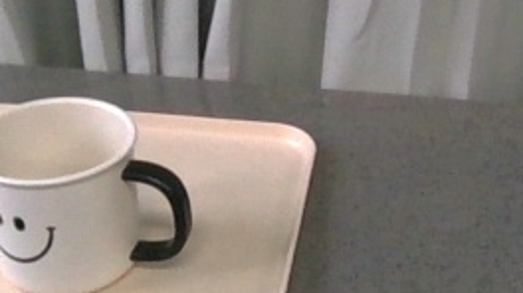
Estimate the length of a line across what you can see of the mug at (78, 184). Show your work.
True span ≈ 11.7 cm
Opposite edges: (50, 100), (111, 282)
Span in the image = √((111 − 50)² + (282 − 100)²) = 192 px
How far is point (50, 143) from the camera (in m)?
0.490
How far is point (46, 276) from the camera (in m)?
0.445
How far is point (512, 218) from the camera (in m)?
0.529
